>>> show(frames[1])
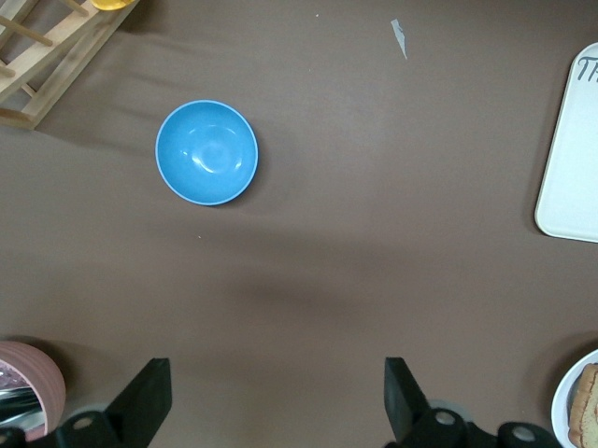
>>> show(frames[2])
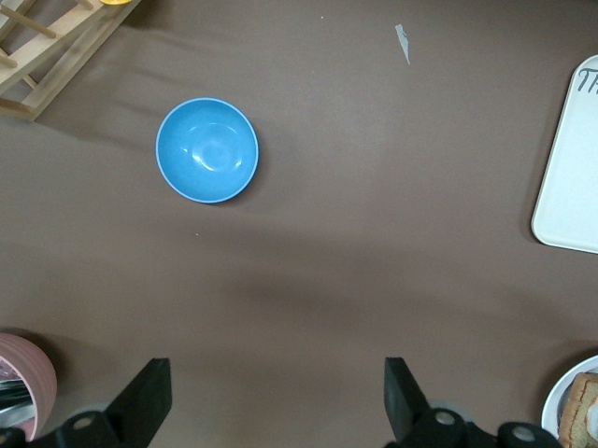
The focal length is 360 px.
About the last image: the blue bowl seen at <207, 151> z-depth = 507 mm.
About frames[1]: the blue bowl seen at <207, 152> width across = 135 mm.
